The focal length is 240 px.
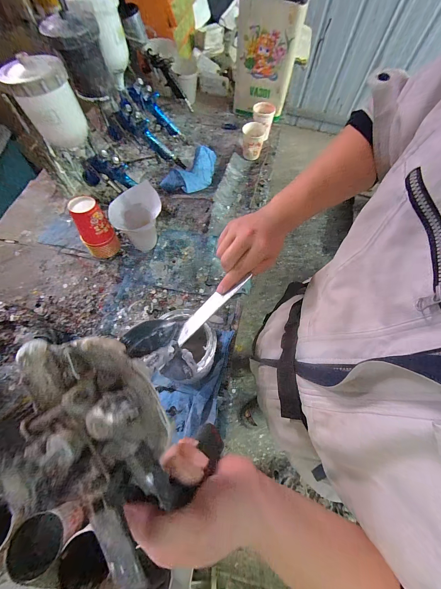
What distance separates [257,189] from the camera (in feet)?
2.394

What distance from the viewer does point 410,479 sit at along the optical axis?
0.184m

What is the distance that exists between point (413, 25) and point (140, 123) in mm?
1631

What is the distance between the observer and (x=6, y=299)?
531 mm

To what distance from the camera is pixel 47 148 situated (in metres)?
0.523

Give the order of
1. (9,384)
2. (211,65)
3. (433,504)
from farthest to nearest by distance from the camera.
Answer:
(211,65), (9,384), (433,504)

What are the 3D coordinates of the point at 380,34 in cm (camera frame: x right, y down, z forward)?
(85.6, -138.0, 125.0)

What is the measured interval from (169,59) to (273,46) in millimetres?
322

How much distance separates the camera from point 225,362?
1.594 feet

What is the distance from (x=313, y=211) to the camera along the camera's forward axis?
0.399 meters

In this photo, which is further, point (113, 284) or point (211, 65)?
point (211, 65)

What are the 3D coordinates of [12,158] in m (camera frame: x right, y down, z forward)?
(-0.957, -0.628, 1.127)

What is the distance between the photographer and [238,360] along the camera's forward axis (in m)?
1.415

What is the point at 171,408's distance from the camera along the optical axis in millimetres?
464

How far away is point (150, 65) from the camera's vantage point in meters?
0.747

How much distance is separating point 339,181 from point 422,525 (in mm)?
418

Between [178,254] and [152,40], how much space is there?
2.138ft

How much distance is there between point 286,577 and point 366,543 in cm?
9.0

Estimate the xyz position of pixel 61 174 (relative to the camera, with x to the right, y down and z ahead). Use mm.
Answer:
(-395, -299, 604)

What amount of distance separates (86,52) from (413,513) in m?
0.801

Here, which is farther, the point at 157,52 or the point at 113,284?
the point at 157,52

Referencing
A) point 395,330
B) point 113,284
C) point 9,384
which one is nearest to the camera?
point 395,330

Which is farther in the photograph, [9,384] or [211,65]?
[211,65]
